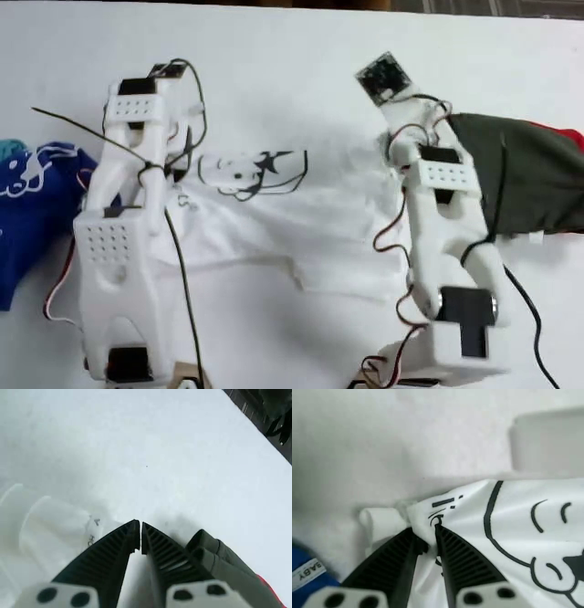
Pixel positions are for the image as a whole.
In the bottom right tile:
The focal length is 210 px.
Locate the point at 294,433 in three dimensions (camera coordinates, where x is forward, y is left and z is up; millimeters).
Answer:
(125, 87, 40)

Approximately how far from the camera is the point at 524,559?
15.2 centimetres

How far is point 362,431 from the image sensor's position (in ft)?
0.421

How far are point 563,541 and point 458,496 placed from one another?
0.085 metres

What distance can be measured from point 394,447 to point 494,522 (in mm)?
83

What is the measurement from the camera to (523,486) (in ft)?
0.457

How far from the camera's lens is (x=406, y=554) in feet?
0.345

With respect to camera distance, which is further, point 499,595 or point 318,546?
point 318,546

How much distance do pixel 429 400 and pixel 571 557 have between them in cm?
14.8

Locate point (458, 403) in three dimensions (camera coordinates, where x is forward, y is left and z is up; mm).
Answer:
(126, -12, 58)

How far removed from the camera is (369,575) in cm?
8.8

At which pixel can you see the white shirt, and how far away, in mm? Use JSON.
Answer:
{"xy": [511, 516], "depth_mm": 141}

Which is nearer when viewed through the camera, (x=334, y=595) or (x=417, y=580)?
(x=334, y=595)

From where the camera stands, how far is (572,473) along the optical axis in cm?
14.6

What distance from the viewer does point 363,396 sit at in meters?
0.122

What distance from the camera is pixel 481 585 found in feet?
0.279

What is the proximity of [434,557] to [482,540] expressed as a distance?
0.037 metres

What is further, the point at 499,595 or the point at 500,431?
the point at 500,431
